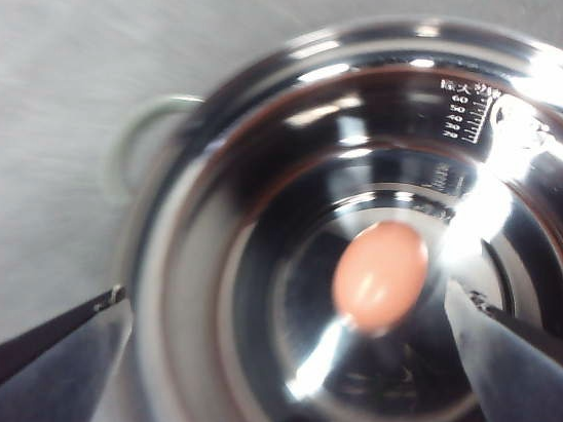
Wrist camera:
Input: 10cm of clearance, enough for the brown egg? (yes/no)
Output: Yes.
Input: From the camera, how far is the brown egg? (in cm) No need to be exact. Leave out the unit.
Output: 22
